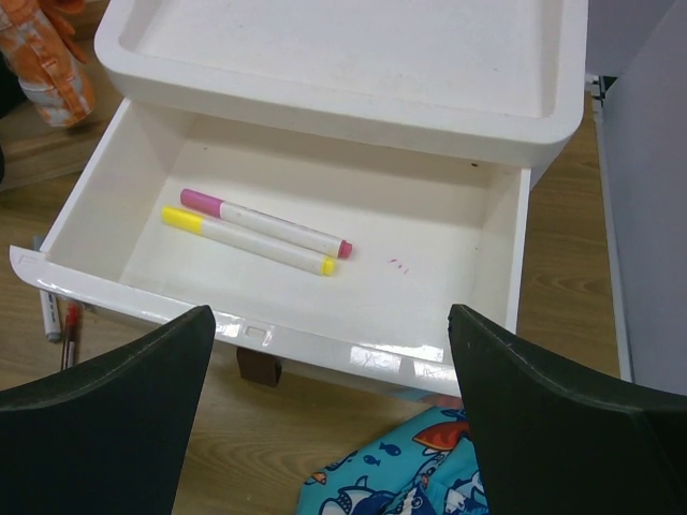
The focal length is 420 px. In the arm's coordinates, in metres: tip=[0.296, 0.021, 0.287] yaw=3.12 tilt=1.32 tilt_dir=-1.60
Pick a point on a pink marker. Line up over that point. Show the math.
Pink marker: at (271, 225)
Going straight down, the gripper lands at: (331, 351)
Error right in the picture ≈ -0.041 m
Error up in the picture ≈ 0.096 m
Picture right, in the arm's axes = (cos(yaw), sin(yaw)) = (cos(3.12), sin(3.12)) = (-1.000, 0.022)
Picture up, in the arm's axes = (-sin(yaw), cos(yaw)) = (-0.022, -1.000)
Move = error right × picture right + error up × picture up = -0.041 × (-1.000, 0.022) + 0.096 × (-0.022, -1.000) = (0.039, -0.097) m
Target = tip + move = (0.296, 0.021) + (0.039, -0.097) = (0.335, -0.076) m
Distance to move = √(0.039² + (-0.097)²) = 0.105 m
Lined up before moving (within 0.02 m)? 0.105 ≥ 0.02, so no
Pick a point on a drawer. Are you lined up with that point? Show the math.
Drawer: at (433, 224)
Going straight down, the gripper lands at: (331, 351)
Error right in the picture ≈ 0.069 m
Error up in the picture ≈ 0.103 m
Picture right, in the arm's axes = (cos(yaw), sin(yaw)) = (cos(3.12), sin(3.12)) = (-1.000, 0.022)
Picture up, in the arm's axes = (-sin(yaw), cos(yaw)) = (-0.022, -1.000)
Move = error right × picture right + error up × picture up = 0.069 × (-1.000, 0.022) + 0.103 × (-0.022, -1.000) = (-0.071, -0.101) m
Target = tip + move = (0.296, 0.021) + (-0.071, -0.101) = (0.225, -0.080) m
Distance to move = √((-0.071)² + (-0.101)²) = 0.123 m
Lined up (within 0.02 m)? 0.123 ≥ 0.02, so no
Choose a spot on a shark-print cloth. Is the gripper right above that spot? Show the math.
Shark-print cloth: at (419, 471)
Going straight down, the gripper lands at: (331, 351)
Error right in the picture ≈ 0.072 m
Error up in the picture ≈ -0.053 m
Picture right, in the arm's axes = (cos(yaw), sin(yaw)) = (cos(3.12), sin(3.12)) = (-1.000, 0.022)
Picture up, in the arm's axes = (-sin(yaw), cos(yaw)) = (-0.022, -1.000)
Move = error right × picture right + error up × picture up = 0.072 × (-1.000, 0.022) + (-0.053) × (-0.022, -1.000) = (-0.071, 0.055) m
Target = tip + move = (0.296, 0.021) + (-0.071, 0.055) = (0.225, 0.076) m
Distance to move = √((-0.071)² + 0.055²) = 0.090 m
Lined up (within 0.02 m)? 0.090 ≥ 0.02, so no
